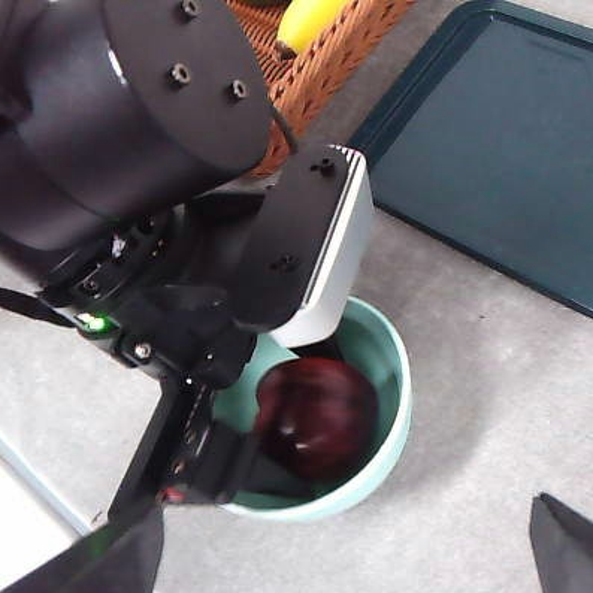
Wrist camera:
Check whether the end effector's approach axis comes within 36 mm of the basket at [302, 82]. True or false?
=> False.
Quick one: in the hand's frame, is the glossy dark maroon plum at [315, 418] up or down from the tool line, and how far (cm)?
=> 6.5 cm down.
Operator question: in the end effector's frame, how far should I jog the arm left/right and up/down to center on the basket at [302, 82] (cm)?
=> 2.6 cm left, then 7.8 cm up.
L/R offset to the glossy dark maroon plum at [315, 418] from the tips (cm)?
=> 1.4 cm left.
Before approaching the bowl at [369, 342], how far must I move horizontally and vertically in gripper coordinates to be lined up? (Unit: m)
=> 0.011 m right, then 0.044 m down.
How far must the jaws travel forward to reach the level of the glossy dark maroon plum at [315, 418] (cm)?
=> 17.0 cm.
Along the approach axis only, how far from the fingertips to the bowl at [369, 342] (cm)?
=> 21.4 cm.
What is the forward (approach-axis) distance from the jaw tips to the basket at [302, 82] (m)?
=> 0.320 m.
